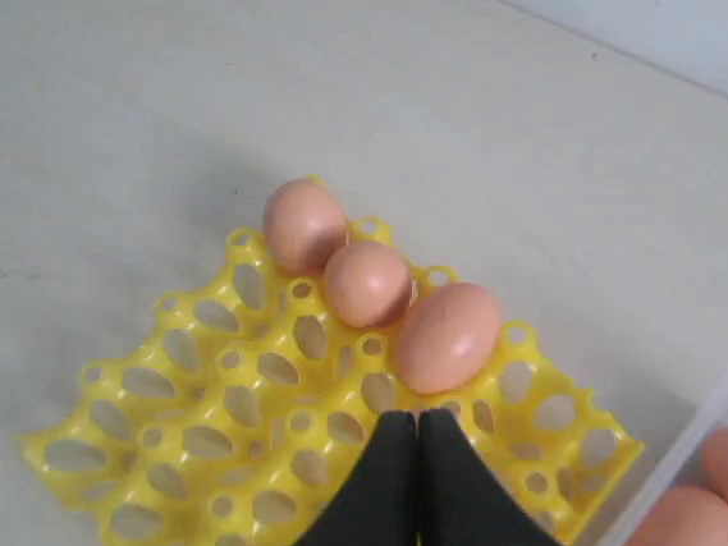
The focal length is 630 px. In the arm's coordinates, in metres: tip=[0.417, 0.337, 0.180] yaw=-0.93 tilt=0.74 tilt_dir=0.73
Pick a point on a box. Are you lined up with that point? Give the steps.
Box: at (680, 450)
Where the gripper would land if lowered straight down: (434, 505)
Offset right in the picture: about 0.108 m
Offset up in the picture: about 0.021 m
Picture right, in the arm's axes = (cos(yaw), sin(yaw)) = (cos(-0.93), sin(-0.93)) = (0.598, -0.802)
Picture up, in the arm's axes = (-sin(yaw), cos(yaw)) = (0.802, 0.598)
Move = offset right * picture right + offset up * picture up = 0.108 * (0.598, -0.802) + 0.021 * (0.802, 0.598) = (0.081, -0.074) m
Goal = tip + move = (0.417, 0.337) + (0.081, -0.074) = (0.498, 0.263) m
Distance to move = sqrt(0.081^2 + (-0.074)^2) = 0.110 m
Lined up (within 0.02 m)? 0.110 >= 0.02, so no
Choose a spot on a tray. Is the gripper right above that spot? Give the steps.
Tray: at (193, 435)
Where the gripper would land if lowered straight down: (434, 505)
Offset right in the picture: about -0.116 m
Offset up in the picture: about 0.029 m
Picture right, in the arm's axes = (cos(yaw), sin(yaw)) = (cos(-0.93), sin(-0.93)) = (0.598, -0.802)
Picture up, in the arm's axes = (-sin(yaw), cos(yaw)) = (0.802, 0.598)
Move = offset right * picture right + offset up * picture up = -0.116 * (0.598, -0.802) + 0.029 * (0.802, 0.598) = (-0.046, 0.110) m
Goal = tip + move = (0.417, 0.337) + (-0.046, 0.110) = (0.371, 0.447) m
Distance to move = sqrt((-0.046)^2 + 0.110^2) = 0.119 m
Lined up (within 0.02 m)? 0.119 >= 0.02, so no
